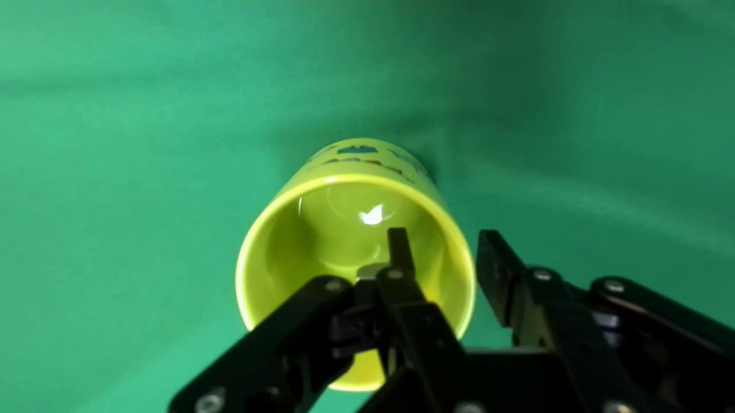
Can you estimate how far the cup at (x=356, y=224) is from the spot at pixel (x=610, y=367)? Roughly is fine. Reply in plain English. The spot at pixel (x=610, y=367) and the cup at (x=356, y=224) sit about 17 centimetres from each other.
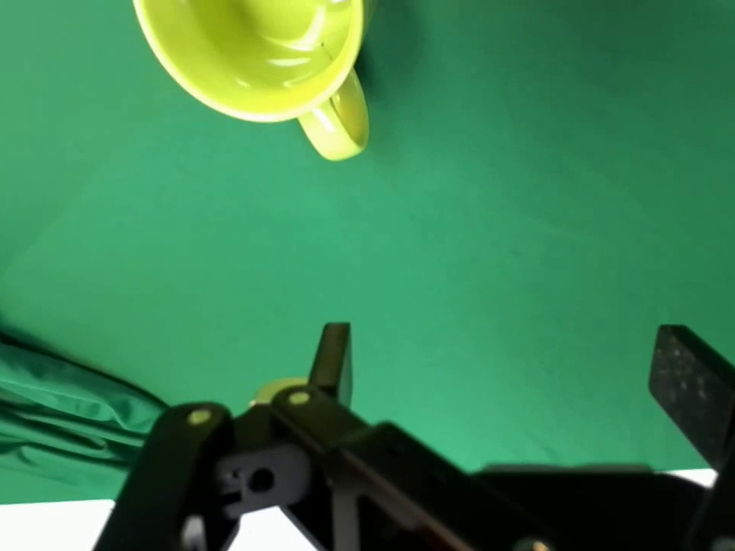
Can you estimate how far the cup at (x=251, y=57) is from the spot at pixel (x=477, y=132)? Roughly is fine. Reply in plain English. The spot at pixel (x=477, y=132) and the cup at (x=251, y=57) sit about 13 centimetres from each other.
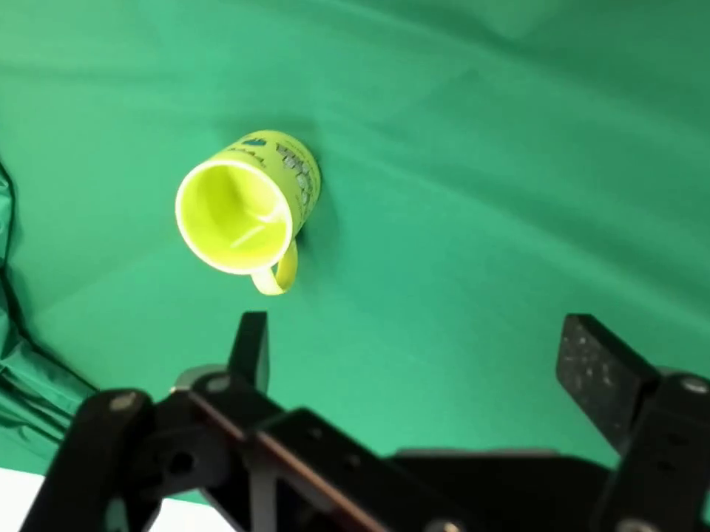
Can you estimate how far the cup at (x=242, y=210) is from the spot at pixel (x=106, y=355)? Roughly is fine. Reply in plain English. The spot at pixel (x=106, y=355) and the cup at (x=242, y=210) sit about 25 centimetres from each other.
